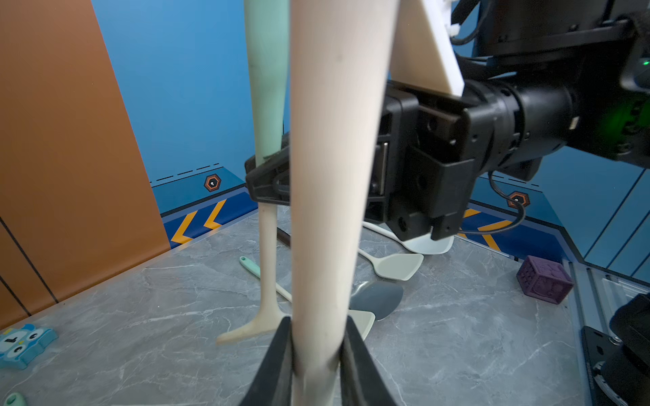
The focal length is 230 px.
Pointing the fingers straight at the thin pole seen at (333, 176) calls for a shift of 0 inches right and 3 inches up.
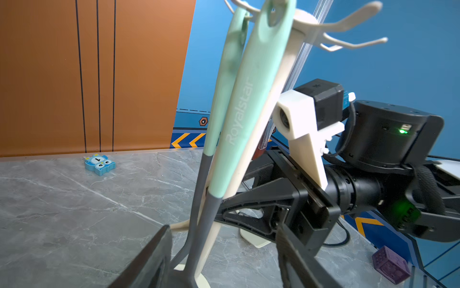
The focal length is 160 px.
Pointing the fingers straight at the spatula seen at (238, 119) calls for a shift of 0 inches right and 2 inches up.
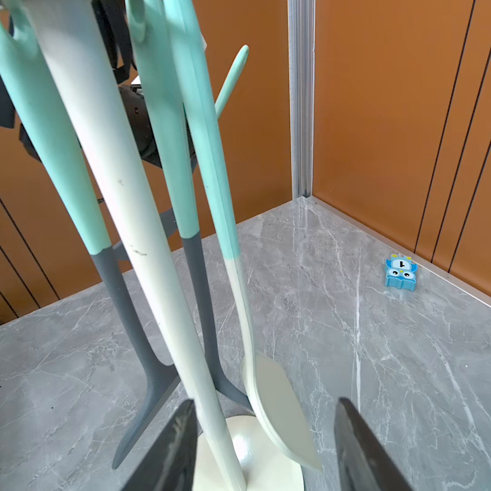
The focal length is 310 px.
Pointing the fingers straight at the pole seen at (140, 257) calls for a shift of 2 inches left and 1 inch up.
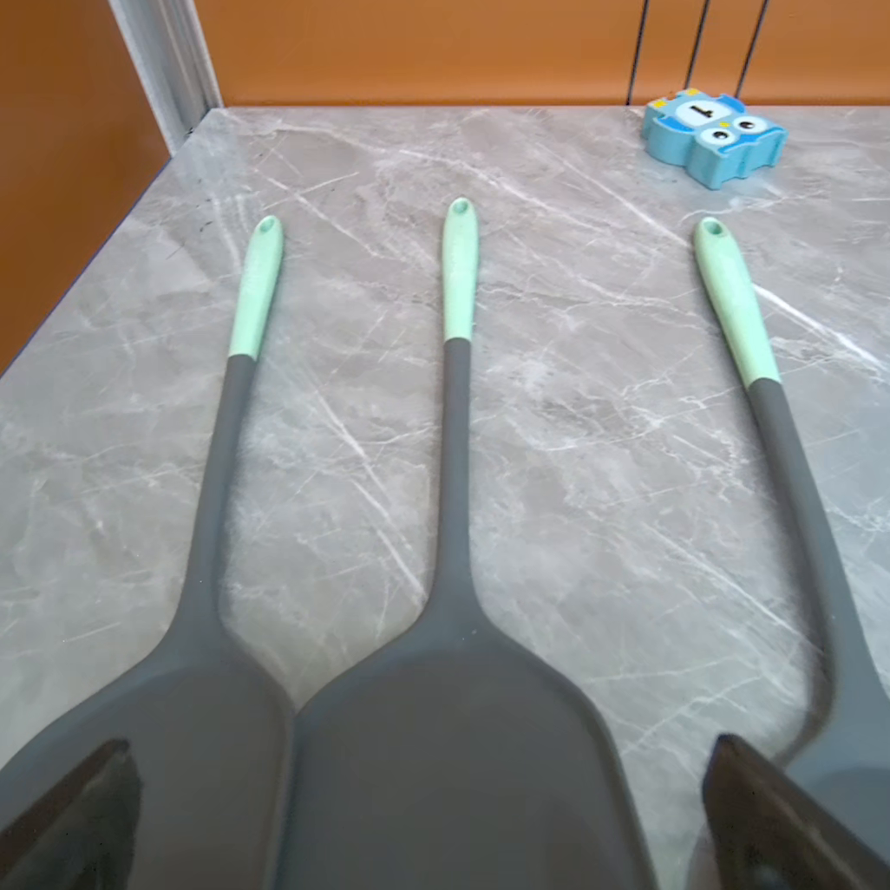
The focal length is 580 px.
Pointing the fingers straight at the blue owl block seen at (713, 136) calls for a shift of 6 inches right and 3 inches up.
